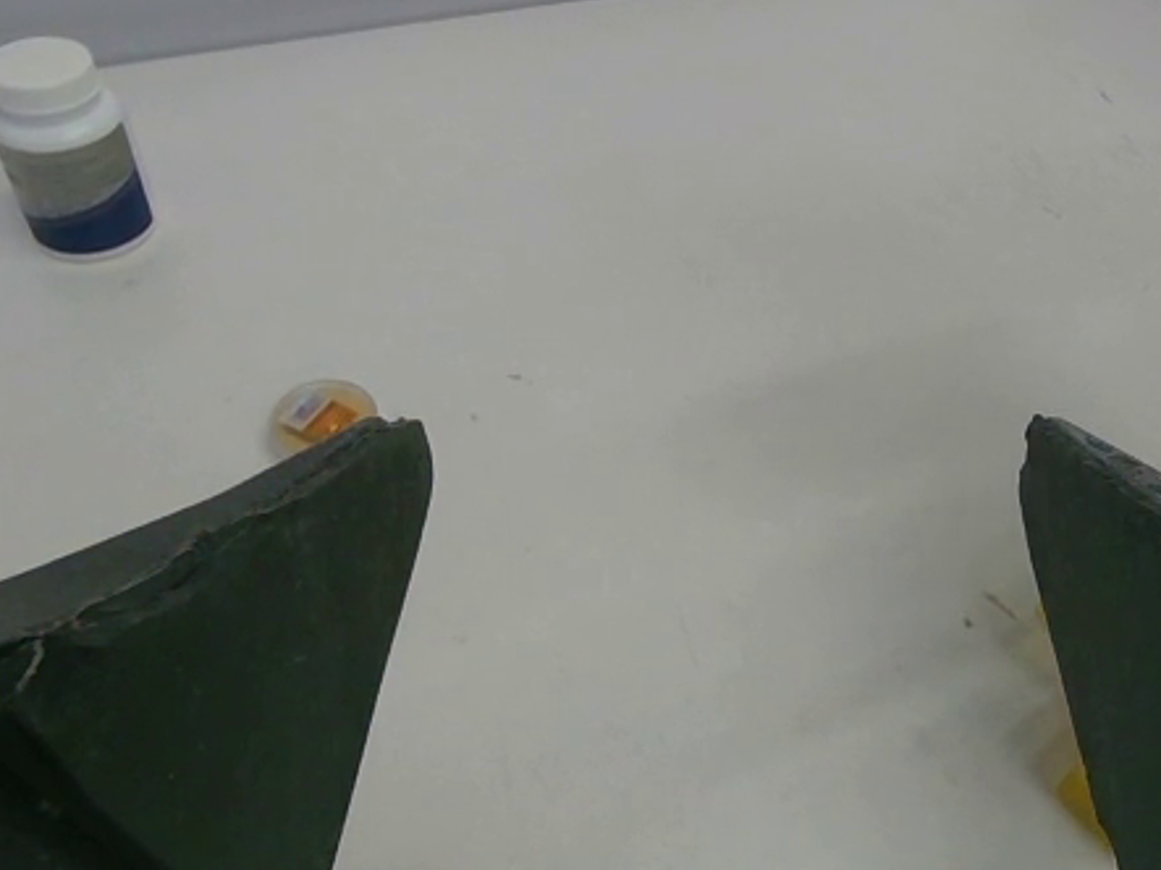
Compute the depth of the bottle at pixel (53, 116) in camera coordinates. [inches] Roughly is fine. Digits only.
16
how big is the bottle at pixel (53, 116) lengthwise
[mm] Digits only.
93
